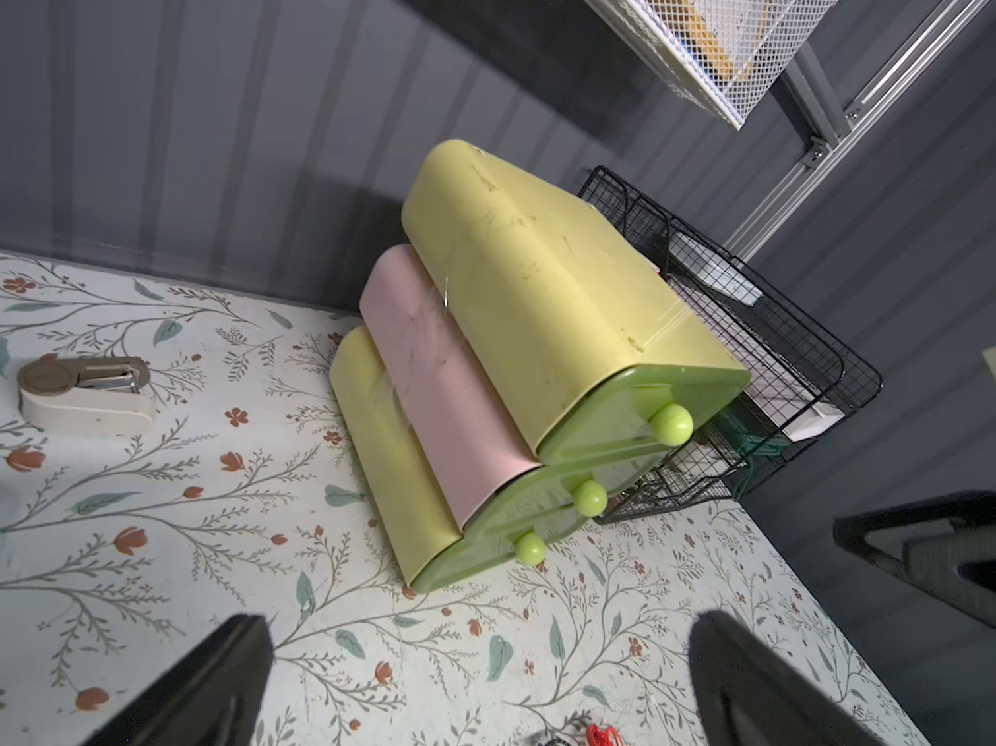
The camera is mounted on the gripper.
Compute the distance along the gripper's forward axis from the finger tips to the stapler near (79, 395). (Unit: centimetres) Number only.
17.4
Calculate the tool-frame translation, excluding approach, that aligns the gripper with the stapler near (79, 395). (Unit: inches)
left 9.4; down 1.6
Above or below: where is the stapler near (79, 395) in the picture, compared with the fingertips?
above
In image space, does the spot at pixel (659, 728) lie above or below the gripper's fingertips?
below
